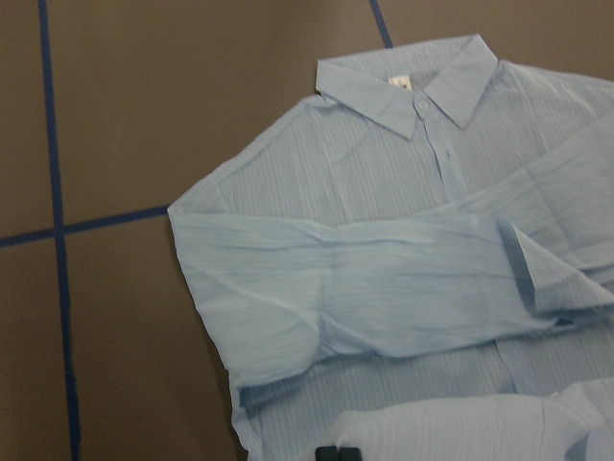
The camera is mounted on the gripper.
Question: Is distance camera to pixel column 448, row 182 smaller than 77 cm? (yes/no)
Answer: Yes.

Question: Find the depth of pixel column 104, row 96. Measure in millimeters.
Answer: 503 mm.

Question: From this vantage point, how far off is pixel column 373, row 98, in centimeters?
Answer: 51.4 cm.

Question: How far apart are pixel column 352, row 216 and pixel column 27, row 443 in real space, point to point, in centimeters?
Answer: 36.6 cm.

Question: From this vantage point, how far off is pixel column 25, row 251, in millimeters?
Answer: 446 mm.

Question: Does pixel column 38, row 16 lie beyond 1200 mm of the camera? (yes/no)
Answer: No.

